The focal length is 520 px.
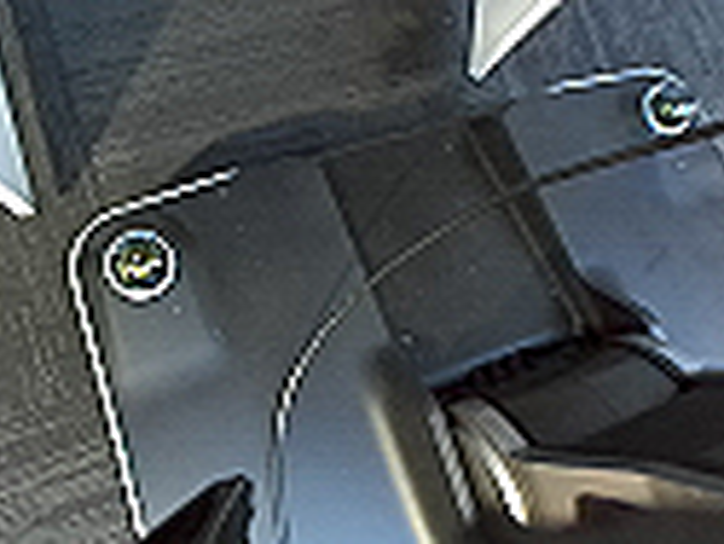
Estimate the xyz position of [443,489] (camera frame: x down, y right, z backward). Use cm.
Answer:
(16.2, 6.0, -39.1)

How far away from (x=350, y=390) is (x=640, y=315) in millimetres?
256

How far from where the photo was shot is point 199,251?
1.335 feet

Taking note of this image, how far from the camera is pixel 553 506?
1.016 ft

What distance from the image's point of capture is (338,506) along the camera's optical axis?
381 mm

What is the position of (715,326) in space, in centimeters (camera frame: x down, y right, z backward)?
(5.2, 32.8, -51.6)

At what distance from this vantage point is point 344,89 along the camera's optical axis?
76.3cm

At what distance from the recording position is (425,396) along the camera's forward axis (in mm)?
390

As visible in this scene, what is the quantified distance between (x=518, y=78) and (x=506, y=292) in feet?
1.65

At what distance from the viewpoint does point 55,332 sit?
58.8 centimetres

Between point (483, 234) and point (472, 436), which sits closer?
point (472, 436)

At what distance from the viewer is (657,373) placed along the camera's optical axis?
0.39 meters

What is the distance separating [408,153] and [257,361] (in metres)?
0.27

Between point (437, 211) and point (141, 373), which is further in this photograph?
point (437, 211)

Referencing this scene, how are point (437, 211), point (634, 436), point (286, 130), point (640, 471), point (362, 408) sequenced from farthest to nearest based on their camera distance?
point (286, 130) > point (437, 211) > point (362, 408) > point (634, 436) > point (640, 471)

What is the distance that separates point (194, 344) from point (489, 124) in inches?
14.17

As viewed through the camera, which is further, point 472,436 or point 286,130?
point 286,130

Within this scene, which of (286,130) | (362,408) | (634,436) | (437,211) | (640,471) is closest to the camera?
(640,471)

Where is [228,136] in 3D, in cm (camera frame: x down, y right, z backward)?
(-18.5, -18.1, -69.7)

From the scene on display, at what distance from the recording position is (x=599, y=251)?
19.92 inches

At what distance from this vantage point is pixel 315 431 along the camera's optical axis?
39.2cm

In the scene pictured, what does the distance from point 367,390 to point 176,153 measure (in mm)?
438

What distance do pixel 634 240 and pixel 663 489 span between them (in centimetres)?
32.5
